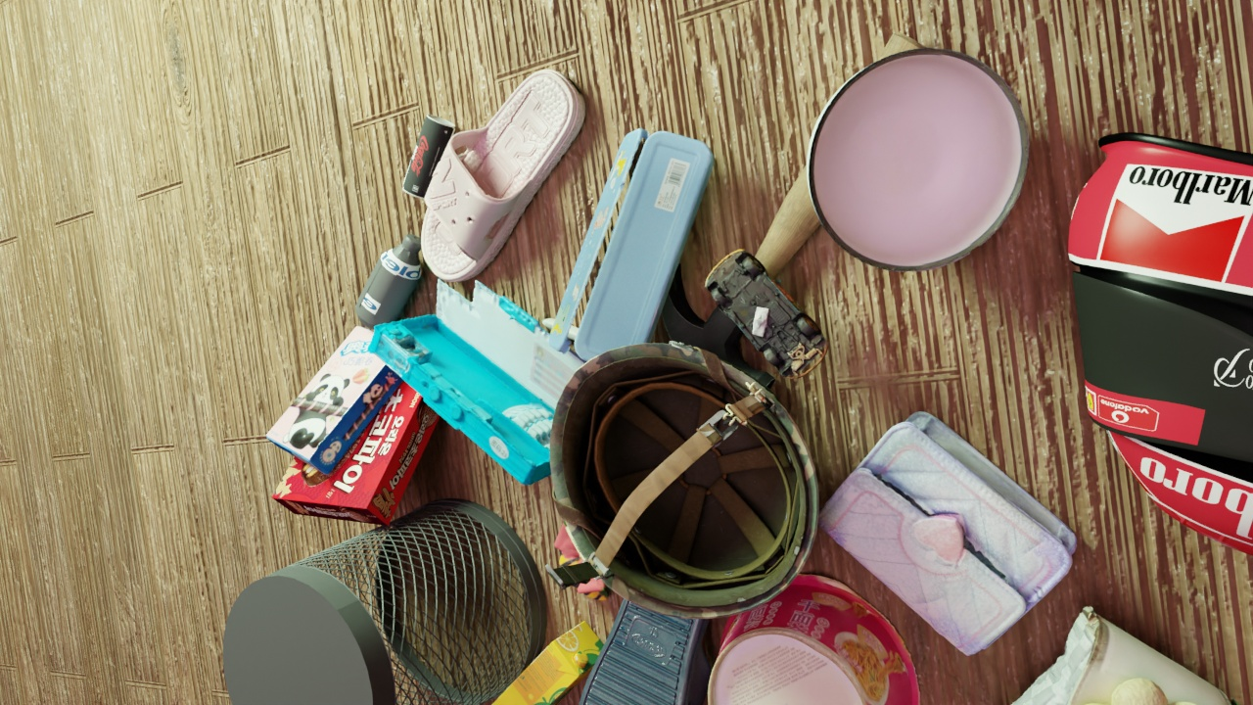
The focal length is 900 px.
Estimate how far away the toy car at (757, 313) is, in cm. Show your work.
Opposite edges: (718, 262), (815, 368)
True span ~ 11.4 cm
Apparent span = sqrt((815 - 718)**2 + (368 - 262)**2) = 144 px
Depth = focal length * true span / apparent span = 900 * 11.4 / 144 = 71.2 cm
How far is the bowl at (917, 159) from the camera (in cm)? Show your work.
Opposite edges: (917, 49), (917, 270)
True span ~ 16.2 cm
Apparent span = 270 - 49 = 221 px
Depth = focal length * true span / apparent span = 900 * 16.2 / 221 = 66.0 cm
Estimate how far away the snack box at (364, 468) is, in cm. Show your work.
Opposite edges: (297, 514), (438, 415)
True span ~ 17.9 cm
Apparent span = sqrt((438 - 297)**2 + (514 - 415)**2) = 172 px
Depth = focal length * true span / apparent span = 900 * 17.9 / 172 = 93.7 cm
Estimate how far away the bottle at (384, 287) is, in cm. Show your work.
Opposite edges: (417, 237), (367, 328)
True span ~ 11.0 cm
Apparent span = sqrt((417 - 367)**2 + (328 - 237)**2) = 104 px
Depth = focal length * true span / apparent span = 900 * 11.0 / 104 = 95.2 cm
